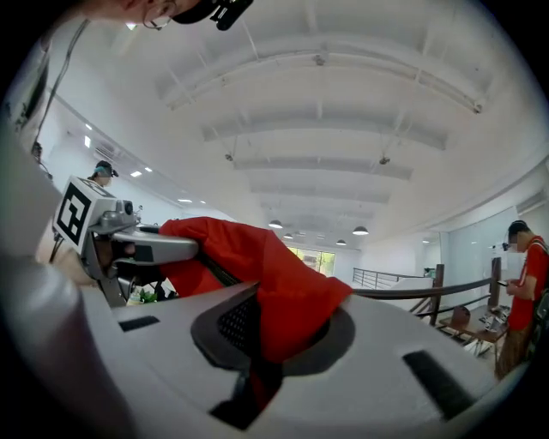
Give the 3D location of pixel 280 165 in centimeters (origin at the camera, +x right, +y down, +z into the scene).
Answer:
(13.0, -150.3, 374.6)

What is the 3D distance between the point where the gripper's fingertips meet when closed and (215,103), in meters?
3.23

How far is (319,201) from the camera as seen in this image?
5.13 m

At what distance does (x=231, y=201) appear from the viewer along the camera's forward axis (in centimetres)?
478.7

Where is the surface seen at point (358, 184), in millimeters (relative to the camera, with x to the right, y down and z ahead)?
(2689, -1031, 3823)

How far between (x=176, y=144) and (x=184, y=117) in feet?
2.16

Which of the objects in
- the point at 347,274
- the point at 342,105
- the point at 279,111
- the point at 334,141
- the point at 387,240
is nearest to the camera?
the point at 342,105

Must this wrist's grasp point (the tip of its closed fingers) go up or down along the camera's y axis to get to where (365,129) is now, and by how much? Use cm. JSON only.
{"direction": "up", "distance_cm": 167.1}

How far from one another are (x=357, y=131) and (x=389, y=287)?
200.82 inches

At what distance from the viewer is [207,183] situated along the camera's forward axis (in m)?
3.55

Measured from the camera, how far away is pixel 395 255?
334.6cm

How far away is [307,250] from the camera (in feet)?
25.83

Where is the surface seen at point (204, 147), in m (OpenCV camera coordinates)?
(-1.960, -1.857, 3.041)

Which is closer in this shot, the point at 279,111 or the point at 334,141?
the point at 279,111

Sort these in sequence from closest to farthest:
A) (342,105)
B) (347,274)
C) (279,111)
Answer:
1. (342,105)
2. (279,111)
3. (347,274)

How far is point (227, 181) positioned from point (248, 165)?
0.93 meters

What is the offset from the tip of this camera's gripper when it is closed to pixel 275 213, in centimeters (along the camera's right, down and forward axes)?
(-3.6, -16.6, 692.0)

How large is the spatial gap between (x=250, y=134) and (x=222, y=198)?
2.46 m

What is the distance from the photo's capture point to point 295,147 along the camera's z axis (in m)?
3.03

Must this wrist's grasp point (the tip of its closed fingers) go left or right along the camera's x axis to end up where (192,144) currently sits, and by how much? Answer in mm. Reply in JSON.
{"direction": "left", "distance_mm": 2101}

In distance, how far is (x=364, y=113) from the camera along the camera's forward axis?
171.7cm

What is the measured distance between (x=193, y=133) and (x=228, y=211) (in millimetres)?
2916

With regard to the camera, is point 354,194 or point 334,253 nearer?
point 354,194

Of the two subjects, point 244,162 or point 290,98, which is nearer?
point 290,98

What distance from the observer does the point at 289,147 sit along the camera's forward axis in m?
3.06

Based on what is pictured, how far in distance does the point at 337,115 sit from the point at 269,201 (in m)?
4.61

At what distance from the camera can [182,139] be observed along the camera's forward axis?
239.7 cm
